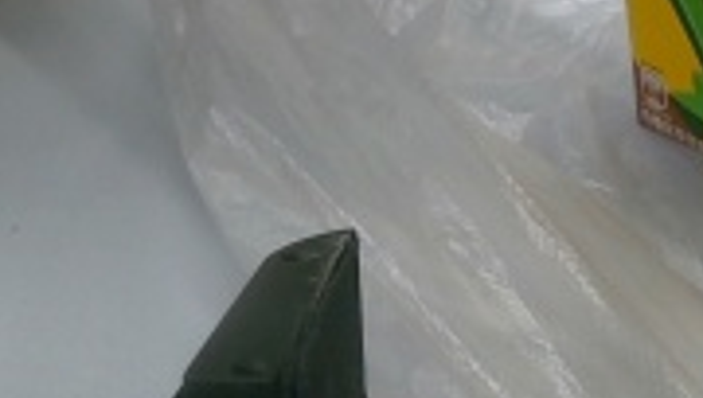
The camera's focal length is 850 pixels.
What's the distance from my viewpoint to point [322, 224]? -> roughly 23.1 cm
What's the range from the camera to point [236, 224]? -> roughly 24.1 cm
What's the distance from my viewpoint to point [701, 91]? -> roughly 18.2 cm
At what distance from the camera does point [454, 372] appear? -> roughly 19.0 cm
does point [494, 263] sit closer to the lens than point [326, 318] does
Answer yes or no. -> no
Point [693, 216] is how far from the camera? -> roughly 19.1 cm
